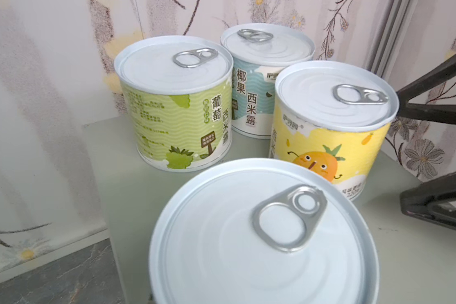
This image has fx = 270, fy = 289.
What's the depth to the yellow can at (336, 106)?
Approx. 6.4 inches

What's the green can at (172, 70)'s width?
Approx. 2.6 inches

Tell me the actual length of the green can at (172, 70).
Approx. 3.7 inches

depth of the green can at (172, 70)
Approx. 6.9 inches

